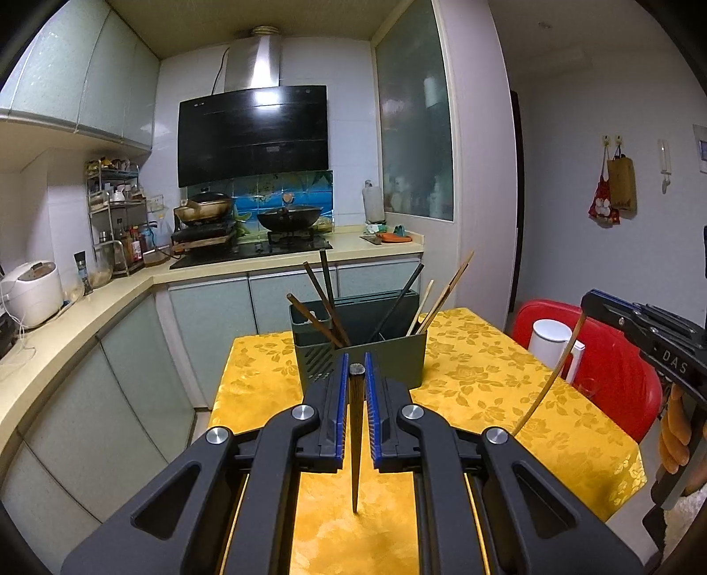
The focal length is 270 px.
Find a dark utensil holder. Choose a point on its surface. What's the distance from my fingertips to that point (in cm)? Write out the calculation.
Where the fingertips would meet: at (352, 364), depth ~ 13.1 cm
Dark utensil holder: at (401, 356), depth ~ 42.6 cm
Forward = object depth - fingertip depth = 42.6 - 13.1 = 29.5 cm
Right of the fingertips ~ 7.8 cm
Down from the fingertips ~ 6.6 cm
Straight-line distance = sqrt(forward**2 + right**2 + down**2) = sqrt(29.5**2 + 7.8**2 + 6.6**2) = 31.2 cm
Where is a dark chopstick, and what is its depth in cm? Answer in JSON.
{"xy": [325, 300], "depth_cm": 35.5}
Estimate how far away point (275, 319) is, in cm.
112.1
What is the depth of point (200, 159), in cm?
116.4
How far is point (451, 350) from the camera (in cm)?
57.0
